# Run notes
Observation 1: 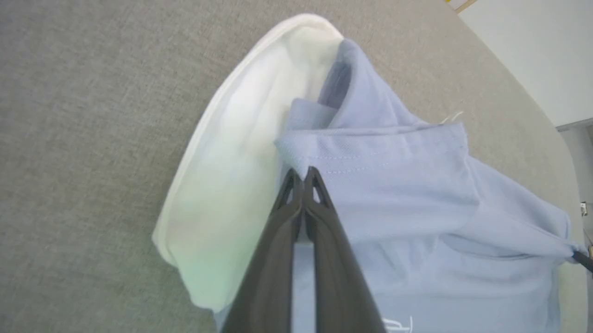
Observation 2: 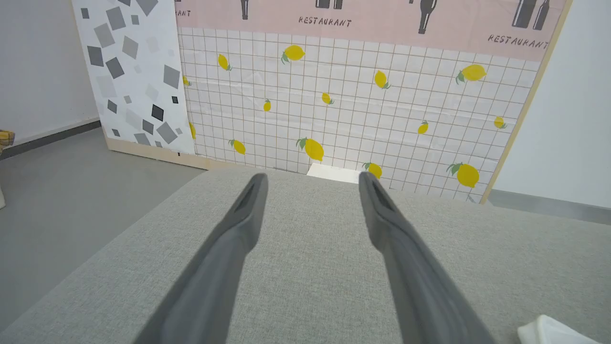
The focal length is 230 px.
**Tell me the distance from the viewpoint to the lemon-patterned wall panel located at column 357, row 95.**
0.839 m

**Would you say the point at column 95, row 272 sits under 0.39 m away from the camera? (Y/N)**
Y

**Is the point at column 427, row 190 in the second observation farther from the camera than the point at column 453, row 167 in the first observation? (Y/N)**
Y

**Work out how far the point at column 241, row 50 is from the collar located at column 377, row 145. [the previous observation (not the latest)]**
0.106 m

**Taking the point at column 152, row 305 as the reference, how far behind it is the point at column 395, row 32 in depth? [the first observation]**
0.105 m

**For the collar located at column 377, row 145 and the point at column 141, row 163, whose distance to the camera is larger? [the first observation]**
The collar located at column 377, row 145

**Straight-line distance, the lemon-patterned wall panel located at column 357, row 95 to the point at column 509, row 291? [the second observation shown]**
0.713 m

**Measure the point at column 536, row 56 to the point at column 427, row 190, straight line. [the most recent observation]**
0.545 m

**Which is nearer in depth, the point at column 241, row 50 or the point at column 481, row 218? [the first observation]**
The point at column 241, row 50

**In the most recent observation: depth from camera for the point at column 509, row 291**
0.240 m

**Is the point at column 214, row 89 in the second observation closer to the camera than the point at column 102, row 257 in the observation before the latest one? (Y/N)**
N

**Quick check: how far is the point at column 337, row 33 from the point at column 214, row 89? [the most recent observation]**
0.530 m

